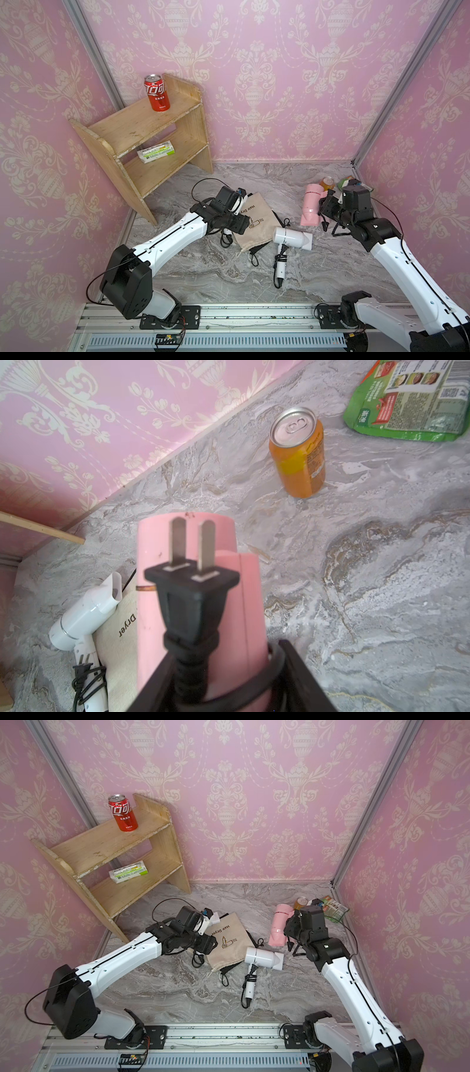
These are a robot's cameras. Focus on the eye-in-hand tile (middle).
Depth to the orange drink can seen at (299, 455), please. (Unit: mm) 240
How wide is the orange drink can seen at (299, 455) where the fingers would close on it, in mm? 65
